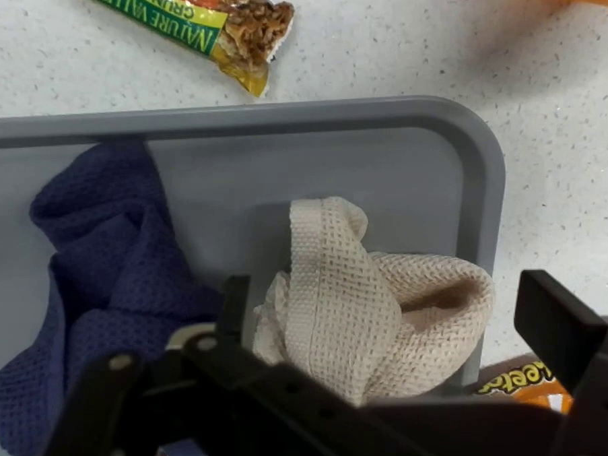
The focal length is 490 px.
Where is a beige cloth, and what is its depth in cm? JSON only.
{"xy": [373, 317], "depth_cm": 26.4}
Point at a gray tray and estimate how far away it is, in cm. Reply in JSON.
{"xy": [400, 153], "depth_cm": 29.7}
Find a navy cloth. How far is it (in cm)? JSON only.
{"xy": [128, 295], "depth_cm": 26.9}
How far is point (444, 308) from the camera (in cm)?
32.2
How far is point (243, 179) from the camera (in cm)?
30.6
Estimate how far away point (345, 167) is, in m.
0.30
